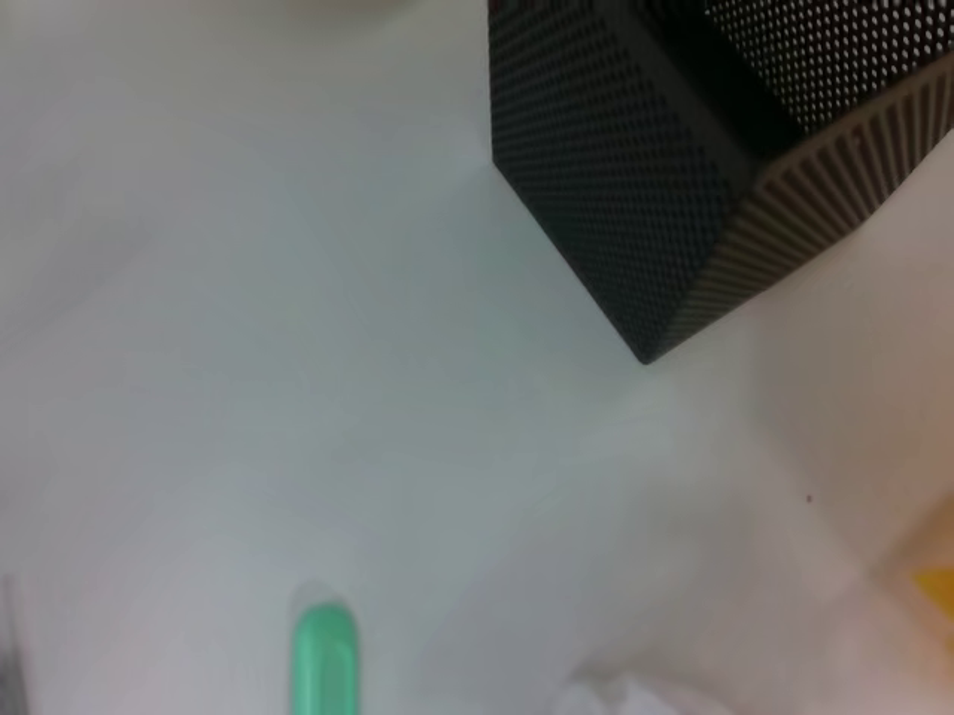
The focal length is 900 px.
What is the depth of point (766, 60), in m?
0.23
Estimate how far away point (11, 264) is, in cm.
24.0
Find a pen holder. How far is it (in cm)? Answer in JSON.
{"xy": [701, 149], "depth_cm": 13.4}
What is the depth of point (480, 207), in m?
0.24
